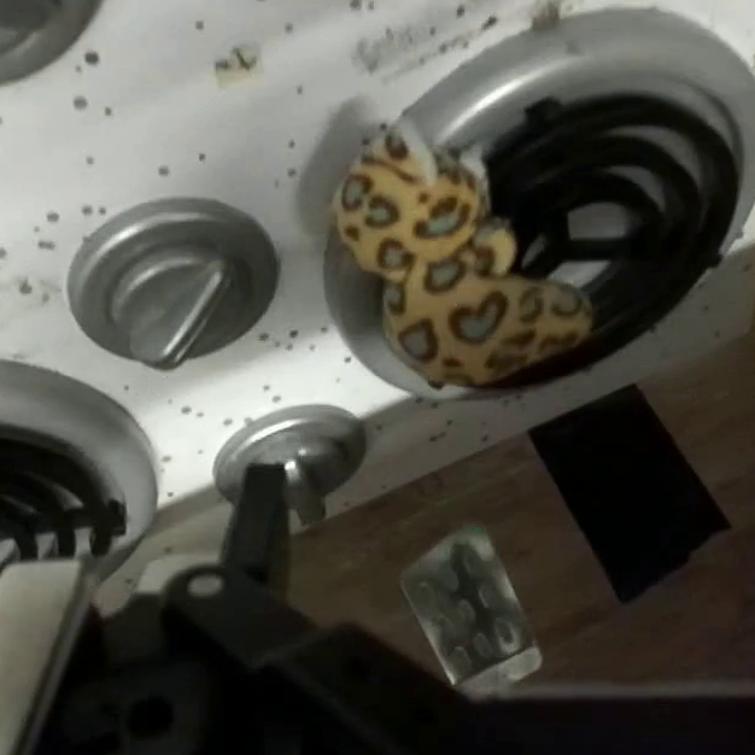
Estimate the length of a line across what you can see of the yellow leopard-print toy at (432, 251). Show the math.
Physical span: about 5.8 cm
Edge pixels: (360, 158), (523, 367)
Span in the image = sqrt((523 - 360)^2 + (367 - 158)^2) = 265 px
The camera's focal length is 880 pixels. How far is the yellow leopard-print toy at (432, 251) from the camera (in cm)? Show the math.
Depth = focal length * physical span / span in the image = 880 * 5.8 / 265 = 19.3 cm
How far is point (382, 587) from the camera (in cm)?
33.6
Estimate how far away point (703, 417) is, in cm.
33.3
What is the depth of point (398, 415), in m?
0.31
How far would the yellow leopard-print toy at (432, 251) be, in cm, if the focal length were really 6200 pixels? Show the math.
Depth = focal length * physical span / span in the image = 6200 * 5.8 / 265 = 135.7 cm
